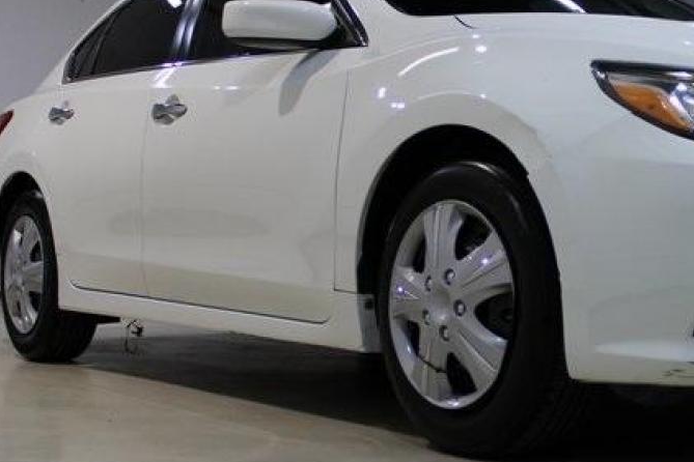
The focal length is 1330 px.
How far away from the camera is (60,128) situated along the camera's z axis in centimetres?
474

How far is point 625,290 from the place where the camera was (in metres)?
2.53

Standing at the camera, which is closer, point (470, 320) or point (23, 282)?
point (470, 320)

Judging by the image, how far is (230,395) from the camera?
13.5ft

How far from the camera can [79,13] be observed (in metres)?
9.77

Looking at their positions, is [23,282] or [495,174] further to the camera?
[23,282]

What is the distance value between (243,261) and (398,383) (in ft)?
2.37

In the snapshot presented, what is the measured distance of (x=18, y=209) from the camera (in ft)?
16.8

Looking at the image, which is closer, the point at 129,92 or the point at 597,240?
the point at 597,240

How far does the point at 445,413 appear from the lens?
2.91 meters

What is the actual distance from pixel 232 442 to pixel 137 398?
89cm

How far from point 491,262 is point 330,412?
3.49 ft

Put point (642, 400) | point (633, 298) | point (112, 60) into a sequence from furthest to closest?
point (112, 60) > point (642, 400) > point (633, 298)

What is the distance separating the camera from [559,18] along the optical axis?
292 centimetres

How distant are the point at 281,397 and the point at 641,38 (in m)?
1.80

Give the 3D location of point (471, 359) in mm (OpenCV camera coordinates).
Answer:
(264, 274, 2821)

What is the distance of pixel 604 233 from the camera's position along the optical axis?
2559mm

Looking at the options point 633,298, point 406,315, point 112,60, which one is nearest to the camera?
point 633,298

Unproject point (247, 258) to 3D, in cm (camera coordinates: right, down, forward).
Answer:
(-26, 7, 359)

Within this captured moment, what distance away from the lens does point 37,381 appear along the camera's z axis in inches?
178

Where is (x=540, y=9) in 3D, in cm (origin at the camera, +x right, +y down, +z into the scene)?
(49, -57, 337)

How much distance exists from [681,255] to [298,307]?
1.20m

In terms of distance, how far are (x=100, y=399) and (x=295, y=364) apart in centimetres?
99
